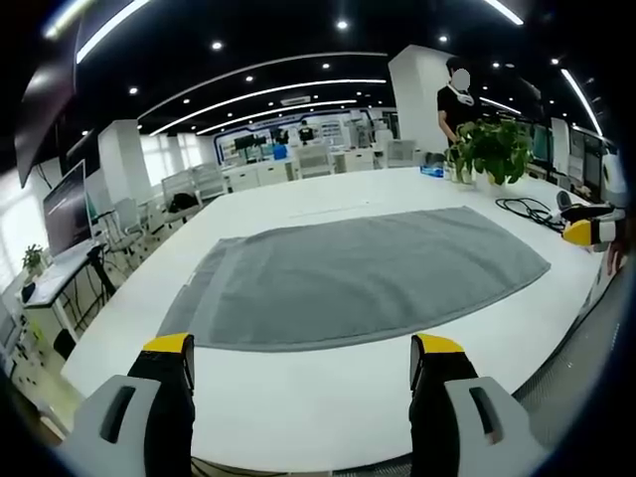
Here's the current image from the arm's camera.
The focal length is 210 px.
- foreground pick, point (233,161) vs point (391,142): point (391,142)
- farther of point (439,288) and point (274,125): point (274,125)
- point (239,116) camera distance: 17.3 feet
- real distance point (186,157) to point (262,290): 22.3 feet
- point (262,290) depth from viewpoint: 1.0 feet
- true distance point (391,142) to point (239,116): 16.0 feet
